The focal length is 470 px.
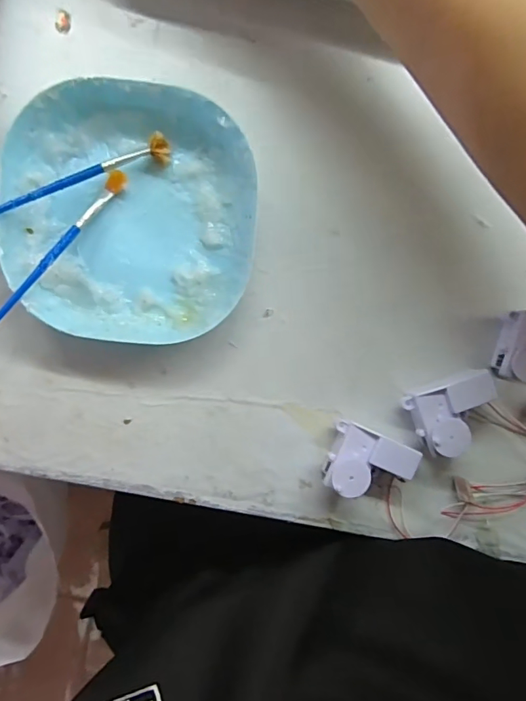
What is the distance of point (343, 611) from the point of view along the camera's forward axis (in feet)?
0.839

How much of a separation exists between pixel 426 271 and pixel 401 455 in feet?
0.379

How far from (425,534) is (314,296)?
162 mm

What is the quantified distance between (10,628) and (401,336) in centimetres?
60.2

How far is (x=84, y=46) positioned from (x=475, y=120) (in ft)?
0.697

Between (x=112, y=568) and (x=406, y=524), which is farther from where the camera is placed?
(x=112, y=568)

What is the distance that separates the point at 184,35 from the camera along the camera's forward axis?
0.279 meters

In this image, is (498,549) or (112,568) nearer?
(498,549)

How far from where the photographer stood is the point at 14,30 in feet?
0.886

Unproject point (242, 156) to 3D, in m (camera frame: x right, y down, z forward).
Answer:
(-0.011, -0.103, 0.260)

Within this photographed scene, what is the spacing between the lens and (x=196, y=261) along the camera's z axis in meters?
0.276

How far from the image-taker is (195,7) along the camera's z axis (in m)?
0.281

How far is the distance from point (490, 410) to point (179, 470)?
0.196 metres

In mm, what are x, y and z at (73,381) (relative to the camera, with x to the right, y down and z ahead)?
(-112, 19, 278)

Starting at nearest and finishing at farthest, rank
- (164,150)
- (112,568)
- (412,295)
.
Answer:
(164,150) < (412,295) < (112,568)

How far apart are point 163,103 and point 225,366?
147 mm

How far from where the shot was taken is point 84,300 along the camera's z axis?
272mm

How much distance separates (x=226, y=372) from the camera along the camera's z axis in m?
0.284

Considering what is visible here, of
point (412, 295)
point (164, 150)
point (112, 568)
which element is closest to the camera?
point (164, 150)

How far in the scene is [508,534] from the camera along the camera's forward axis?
1.004 ft

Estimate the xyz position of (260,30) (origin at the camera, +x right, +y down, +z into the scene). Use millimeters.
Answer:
(-2, -181, 282)

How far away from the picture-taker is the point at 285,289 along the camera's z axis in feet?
0.949
